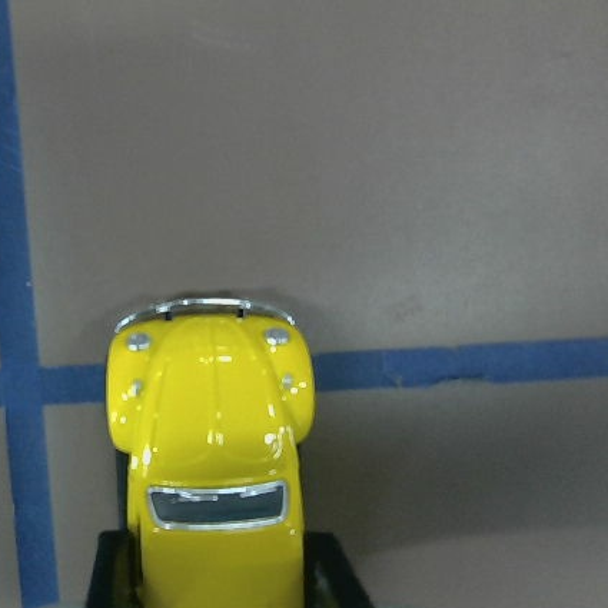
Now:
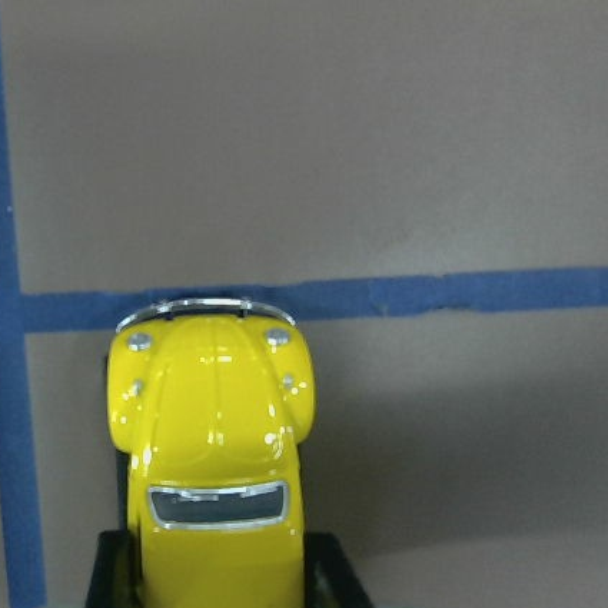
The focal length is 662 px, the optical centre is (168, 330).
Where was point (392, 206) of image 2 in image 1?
[406, 280]
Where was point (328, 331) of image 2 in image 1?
[342, 401]
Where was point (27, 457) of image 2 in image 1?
[46, 525]
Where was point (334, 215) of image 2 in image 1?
[348, 288]
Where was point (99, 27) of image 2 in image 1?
[117, 106]
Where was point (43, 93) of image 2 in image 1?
[61, 171]
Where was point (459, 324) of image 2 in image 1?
[472, 394]
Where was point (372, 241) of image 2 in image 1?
[386, 313]
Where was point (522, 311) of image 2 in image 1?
[534, 381]
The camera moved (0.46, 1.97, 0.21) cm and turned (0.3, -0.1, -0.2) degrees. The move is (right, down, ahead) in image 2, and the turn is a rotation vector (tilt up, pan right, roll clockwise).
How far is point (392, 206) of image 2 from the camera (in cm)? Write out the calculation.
In image 1: (406, 280)
Lens distortion: small
Without the rotation = (406, 280) rotated by (-0.3, 0.1, 0.2) degrees = (407, 284)
Disparity in y = 284 - 206 = 78 px
Pixels from centre = 284 - 330 = -46 px
Depth = (focal length * move down - pixels from centre * move ahead) / disparity = (662 * 1.97 - (-46) * 0.21) / 78 = (1304.14 - (-9.66)) / 78 = 1313.8 / 78 = 16.8 cm
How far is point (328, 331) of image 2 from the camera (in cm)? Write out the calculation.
In image 1: (342, 401)
Lens distortion: small
Without the rotation = (342, 401) rotated by (-0.3, 0.1, 0.2) degrees = (343, 405)
Disparity in y = 405 - 331 = 74 px
Pixels from centre = 405 - 330 = 75 px
Depth = (focal length * move down - pixels from centre * move ahead) / disparity = (662 * 1.97 - 75 * 0.21) / 74 = (1304.14 - 15.75) / 74 = 1288.39 / 74 = 17.4 cm
